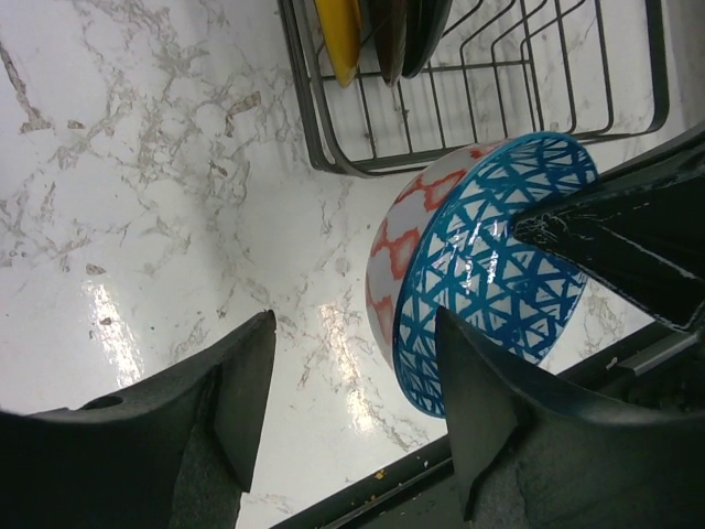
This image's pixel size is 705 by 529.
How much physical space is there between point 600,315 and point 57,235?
46.9 cm

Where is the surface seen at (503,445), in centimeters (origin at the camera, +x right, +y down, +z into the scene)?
(2.6, 3.2, 7.6)

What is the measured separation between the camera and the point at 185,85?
28.6cm

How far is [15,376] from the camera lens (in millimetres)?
257

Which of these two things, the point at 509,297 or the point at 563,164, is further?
the point at 509,297

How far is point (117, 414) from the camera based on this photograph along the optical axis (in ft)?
0.207

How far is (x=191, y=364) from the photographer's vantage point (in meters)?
0.097

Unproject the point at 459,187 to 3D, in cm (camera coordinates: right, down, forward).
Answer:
(3.1, -2.4, 13.1)

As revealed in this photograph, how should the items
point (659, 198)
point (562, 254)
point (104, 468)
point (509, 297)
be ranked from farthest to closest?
point (509, 297), point (562, 254), point (659, 198), point (104, 468)

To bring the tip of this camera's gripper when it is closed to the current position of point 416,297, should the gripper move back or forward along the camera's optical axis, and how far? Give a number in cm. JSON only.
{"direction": "forward", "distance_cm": 5.5}

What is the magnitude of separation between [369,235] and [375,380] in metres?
0.116

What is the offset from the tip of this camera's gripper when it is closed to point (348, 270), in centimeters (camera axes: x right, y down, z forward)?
(-0.6, -1.5, 18.4)

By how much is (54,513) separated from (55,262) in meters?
0.266

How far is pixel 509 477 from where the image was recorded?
0.074 meters

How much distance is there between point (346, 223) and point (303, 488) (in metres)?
0.204

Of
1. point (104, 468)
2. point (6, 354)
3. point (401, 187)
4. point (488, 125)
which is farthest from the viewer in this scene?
point (488, 125)

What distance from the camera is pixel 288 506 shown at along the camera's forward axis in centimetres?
32.2

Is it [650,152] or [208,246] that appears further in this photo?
[208,246]

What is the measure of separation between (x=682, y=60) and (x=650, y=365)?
33.4 cm

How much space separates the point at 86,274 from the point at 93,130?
3.57 inches

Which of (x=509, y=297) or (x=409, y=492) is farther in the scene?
(x=409, y=492)

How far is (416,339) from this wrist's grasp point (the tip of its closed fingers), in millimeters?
58

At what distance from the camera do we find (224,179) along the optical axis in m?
0.297

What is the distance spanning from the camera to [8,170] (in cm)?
25.2

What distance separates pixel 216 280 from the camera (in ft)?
0.976

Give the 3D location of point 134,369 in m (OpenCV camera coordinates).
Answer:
(-0.147, 0.068, 0.281)

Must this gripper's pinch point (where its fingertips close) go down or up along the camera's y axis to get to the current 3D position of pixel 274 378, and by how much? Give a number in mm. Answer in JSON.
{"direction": "down", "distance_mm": 63}
